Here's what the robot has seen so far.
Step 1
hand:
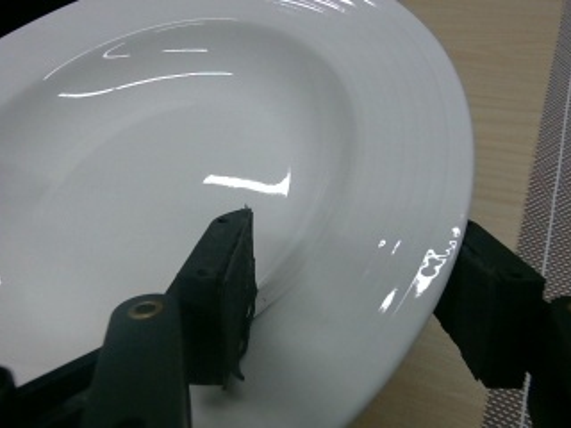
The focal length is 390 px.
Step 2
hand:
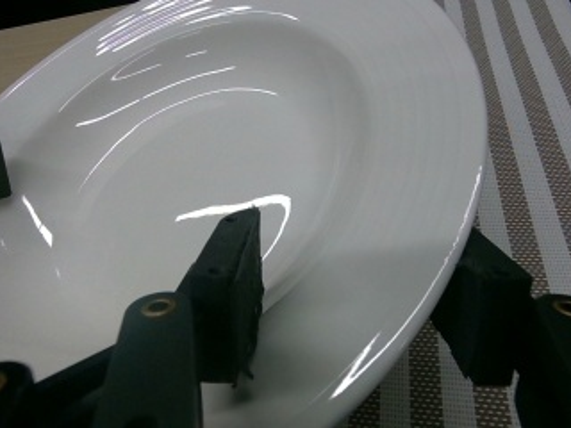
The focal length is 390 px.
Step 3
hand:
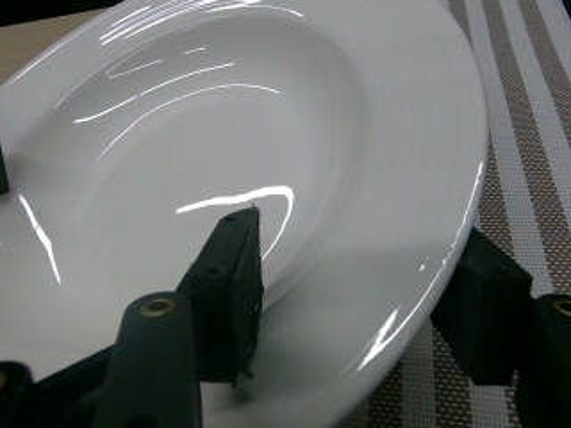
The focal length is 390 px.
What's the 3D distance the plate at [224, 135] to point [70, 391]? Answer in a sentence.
The estimated distance from point [70, 391] to the plate at [224, 135] is 0.121 metres.
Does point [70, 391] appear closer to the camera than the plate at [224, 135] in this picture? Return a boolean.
true
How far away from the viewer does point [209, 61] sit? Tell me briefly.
The scene depth at point [209, 61] is 0.180 metres.
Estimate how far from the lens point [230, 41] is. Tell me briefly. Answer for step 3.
The camera's distance to point [230, 41] comes out to 0.174 metres.
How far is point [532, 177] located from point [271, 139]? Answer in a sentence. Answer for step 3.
Measured in 3D, the distance from point [532, 177] to point [271, 139] is 0.127 metres.
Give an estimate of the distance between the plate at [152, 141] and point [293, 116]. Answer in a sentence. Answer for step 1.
The plate at [152, 141] and point [293, 116] sit about 0.063 metres from each other.
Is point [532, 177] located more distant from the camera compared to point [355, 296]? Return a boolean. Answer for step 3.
true
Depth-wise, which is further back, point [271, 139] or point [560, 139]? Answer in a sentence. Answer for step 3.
Between point [271, 139] and point [560, 139], the more distant from the lens is point [560, 139].
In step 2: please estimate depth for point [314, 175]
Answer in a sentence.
From where the picture was taken, point [314, 175] is about 0.126 metres away.
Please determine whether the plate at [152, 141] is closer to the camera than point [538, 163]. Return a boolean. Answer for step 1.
true
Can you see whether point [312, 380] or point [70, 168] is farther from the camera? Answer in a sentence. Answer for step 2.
Of point [312, 380] and point [70, 168], the one sitting further away is point [70, 168].
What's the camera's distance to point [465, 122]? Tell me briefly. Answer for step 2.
In camera coordinates, point [465, 122] has a depth of 0.084 metres.
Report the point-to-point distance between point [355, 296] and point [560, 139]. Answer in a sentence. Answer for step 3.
The direct distance between point [355, 296] and point [560, 139] works out to 0.177 metres.
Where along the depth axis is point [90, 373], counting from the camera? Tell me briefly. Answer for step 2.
The camera's distance to point [90, 373] comes out to 0.064 metres.
